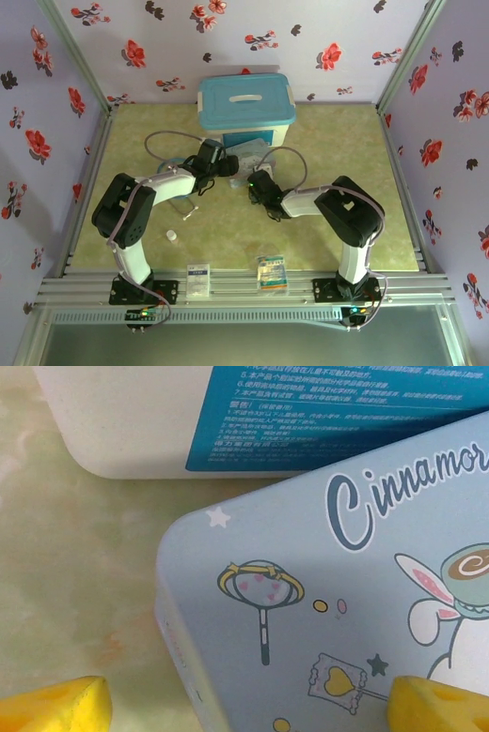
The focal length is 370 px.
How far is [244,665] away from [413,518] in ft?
0.22

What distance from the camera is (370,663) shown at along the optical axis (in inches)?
3.67

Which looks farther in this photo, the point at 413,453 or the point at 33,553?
the point at 33,553

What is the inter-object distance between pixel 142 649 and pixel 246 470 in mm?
87

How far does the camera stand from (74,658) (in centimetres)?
14.0

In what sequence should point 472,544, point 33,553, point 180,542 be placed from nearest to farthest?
point 180,542 < point 472,544 < point 33,553

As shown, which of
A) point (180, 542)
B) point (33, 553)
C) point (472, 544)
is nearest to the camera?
point (180, 542)

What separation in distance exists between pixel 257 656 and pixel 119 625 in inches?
3.19

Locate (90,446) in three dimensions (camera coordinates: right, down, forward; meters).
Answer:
(-0.054, -0.036, 0.131)

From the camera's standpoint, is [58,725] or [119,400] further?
[119,400]

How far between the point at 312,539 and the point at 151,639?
8.5 cm

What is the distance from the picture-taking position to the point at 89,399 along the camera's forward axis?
0.10 meters

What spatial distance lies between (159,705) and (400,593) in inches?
3.91

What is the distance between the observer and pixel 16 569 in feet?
0.47

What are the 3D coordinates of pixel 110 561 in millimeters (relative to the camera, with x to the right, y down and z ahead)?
(-56, 5, 155)

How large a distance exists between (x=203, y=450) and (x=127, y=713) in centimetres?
10.3

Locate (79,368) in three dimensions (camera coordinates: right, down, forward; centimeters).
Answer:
(-4.1, -4.5, 9.2)

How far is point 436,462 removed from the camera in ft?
0.39

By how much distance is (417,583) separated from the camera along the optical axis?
0.10m

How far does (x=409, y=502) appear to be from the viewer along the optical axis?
11.2 centimetres

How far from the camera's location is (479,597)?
0.11m

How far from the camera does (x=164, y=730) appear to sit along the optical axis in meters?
0.14

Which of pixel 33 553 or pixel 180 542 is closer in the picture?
pixel 180 542
